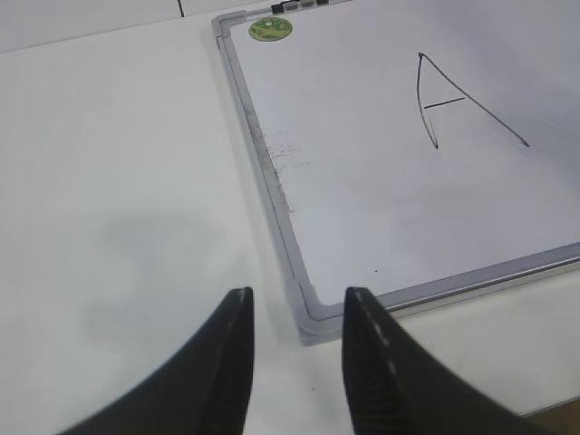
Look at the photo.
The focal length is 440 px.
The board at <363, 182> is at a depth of 39.3 centimetres.
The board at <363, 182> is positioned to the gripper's right.
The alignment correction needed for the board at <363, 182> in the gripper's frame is 6.1 centimetres right and 4.9 centimetres down.
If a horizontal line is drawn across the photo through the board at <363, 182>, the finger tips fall below it.
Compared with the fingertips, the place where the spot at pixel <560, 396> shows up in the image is lower.
